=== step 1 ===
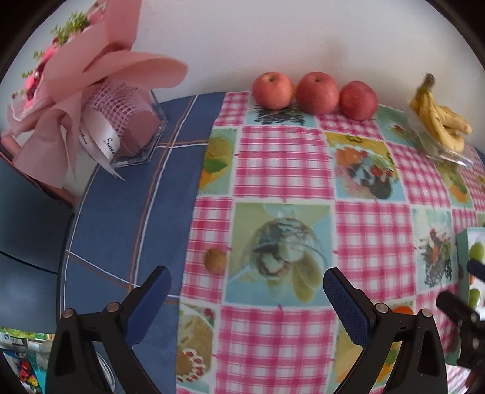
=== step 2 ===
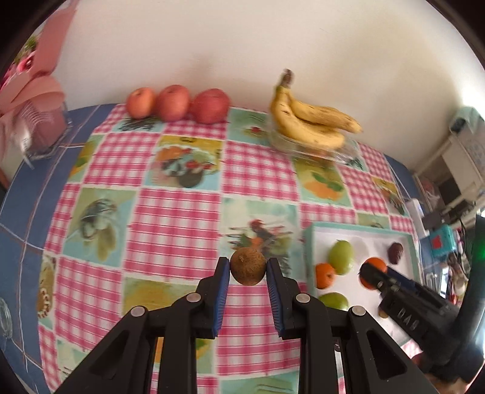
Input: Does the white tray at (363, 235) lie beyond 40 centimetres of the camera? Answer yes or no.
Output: no
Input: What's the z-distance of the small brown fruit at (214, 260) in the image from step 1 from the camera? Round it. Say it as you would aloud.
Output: eighteen centimetres
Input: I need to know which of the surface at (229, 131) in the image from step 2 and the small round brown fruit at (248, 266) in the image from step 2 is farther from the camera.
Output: the surface at (229, 131) in the image from step 2
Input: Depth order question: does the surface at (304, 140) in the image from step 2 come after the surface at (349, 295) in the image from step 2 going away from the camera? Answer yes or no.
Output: yes
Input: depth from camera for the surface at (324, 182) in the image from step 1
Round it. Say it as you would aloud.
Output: twenty-one centimetres
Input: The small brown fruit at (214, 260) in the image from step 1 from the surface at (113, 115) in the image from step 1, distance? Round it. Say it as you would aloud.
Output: twenty centimetres
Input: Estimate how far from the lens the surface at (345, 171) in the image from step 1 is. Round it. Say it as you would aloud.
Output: twenty-one centimetres
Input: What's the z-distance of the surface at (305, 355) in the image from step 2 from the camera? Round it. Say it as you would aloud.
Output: five centimetres
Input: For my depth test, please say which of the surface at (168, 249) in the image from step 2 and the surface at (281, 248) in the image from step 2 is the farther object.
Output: the surface at (281, 248) in the image from step 2
